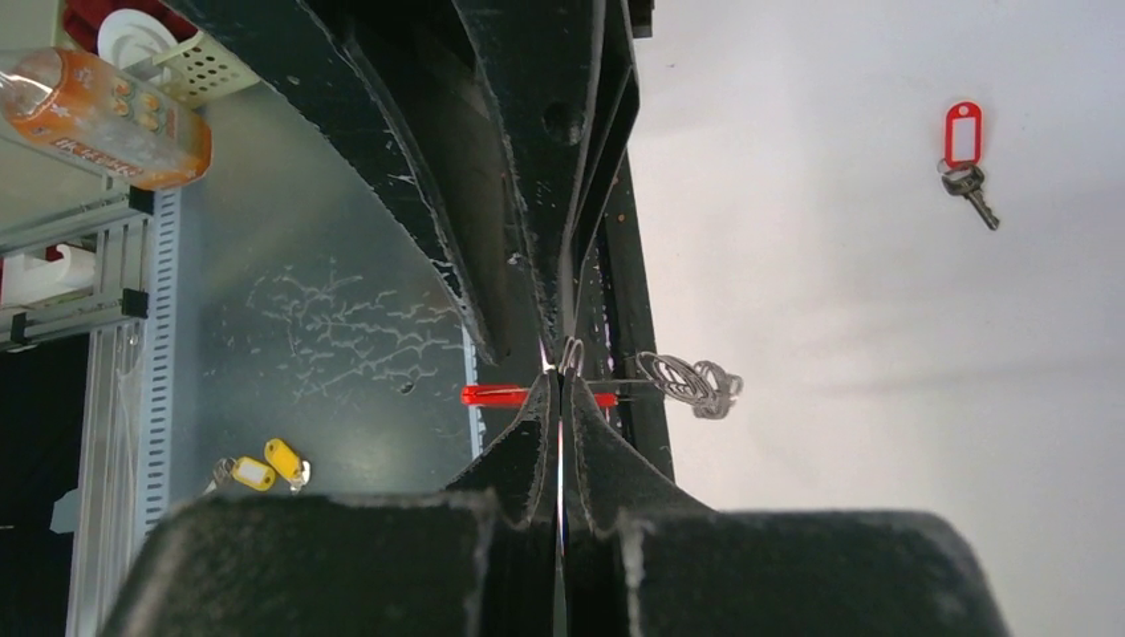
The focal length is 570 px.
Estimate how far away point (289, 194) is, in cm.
58.7
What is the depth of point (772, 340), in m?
0.434
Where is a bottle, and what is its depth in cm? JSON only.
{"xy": [84, 112], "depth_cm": 50.4}
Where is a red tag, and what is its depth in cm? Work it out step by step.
Pixel: (962, 118)
Endpoints: (963, 102), (963, 162)
Size in the image = 162 - 102 = 60 px
Physical size ~ 4.4 cm
Distance = focal length * physical size / size in the image = 570 * 4.4 / 60 = 41.8 cm
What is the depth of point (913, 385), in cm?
40.1
